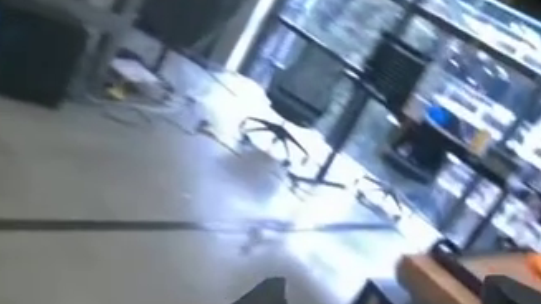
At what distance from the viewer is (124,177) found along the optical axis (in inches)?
112.61

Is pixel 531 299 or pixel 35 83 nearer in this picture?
pixel 531 299

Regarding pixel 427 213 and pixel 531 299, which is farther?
pixel 427 213

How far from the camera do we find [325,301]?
8.821 ft

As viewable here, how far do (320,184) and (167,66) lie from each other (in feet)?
5.522

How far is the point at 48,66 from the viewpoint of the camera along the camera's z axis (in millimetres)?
3037

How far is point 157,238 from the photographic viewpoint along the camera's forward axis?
2480 mm

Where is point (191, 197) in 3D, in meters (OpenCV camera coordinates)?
(-0.427, 0.256, 3.016)

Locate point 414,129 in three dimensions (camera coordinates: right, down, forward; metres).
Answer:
(0.981, -0.150, 3.588)

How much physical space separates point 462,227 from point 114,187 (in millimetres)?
2588

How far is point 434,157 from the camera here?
4164 mm

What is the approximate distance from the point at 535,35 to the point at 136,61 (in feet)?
9.949

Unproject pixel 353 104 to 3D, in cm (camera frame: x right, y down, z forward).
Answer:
(66.9, -37.0, 429.0)

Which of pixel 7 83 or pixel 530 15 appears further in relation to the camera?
pixel 530 15

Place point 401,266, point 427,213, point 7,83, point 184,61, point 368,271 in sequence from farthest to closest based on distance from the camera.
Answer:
point 184,61 → point 427,213 → point 368,271 → point 7,83 → point 401,266

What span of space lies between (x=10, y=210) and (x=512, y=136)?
3.270m

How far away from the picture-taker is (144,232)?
247.2 cm

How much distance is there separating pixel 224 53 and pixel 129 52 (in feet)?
3.918

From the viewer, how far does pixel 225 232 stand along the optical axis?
283.9 centimetres

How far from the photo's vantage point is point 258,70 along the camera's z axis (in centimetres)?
534.9

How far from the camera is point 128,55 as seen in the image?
4353 mm

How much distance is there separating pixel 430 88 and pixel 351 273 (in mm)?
1576

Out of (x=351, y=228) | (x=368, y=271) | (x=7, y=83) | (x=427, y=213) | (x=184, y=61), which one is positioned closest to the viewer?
(x=7, y=83)
